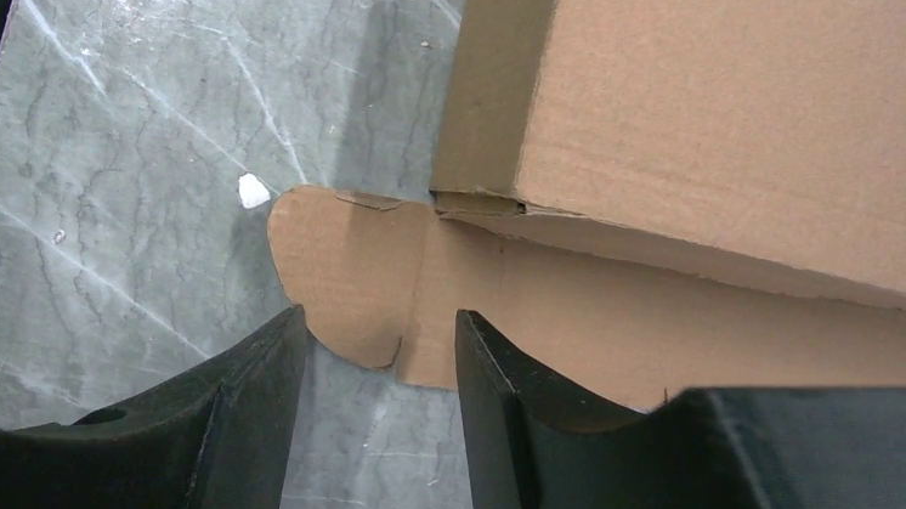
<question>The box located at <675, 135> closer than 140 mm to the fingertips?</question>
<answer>Yes.</answer>
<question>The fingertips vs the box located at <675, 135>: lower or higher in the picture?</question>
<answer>Lower.</answer>
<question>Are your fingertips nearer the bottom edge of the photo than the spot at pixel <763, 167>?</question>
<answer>Yes.</answer>
